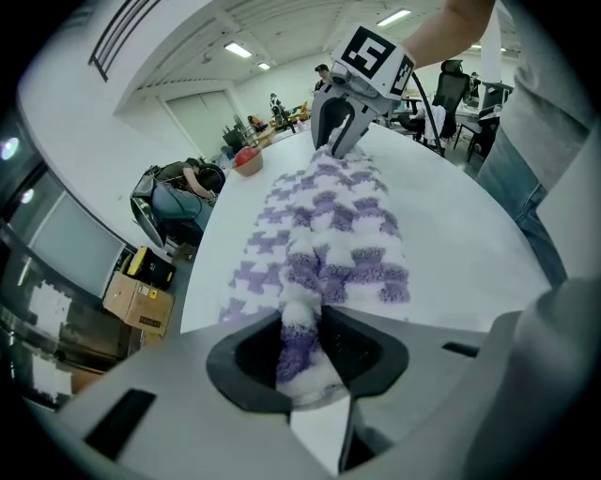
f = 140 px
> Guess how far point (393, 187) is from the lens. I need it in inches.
8.0 in
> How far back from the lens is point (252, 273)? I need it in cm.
19.5 cm
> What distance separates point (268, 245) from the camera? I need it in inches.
8.5 in
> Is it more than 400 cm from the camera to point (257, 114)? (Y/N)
Y
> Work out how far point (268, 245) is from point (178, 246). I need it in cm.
225.7 cm
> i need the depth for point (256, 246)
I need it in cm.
22.4 cm
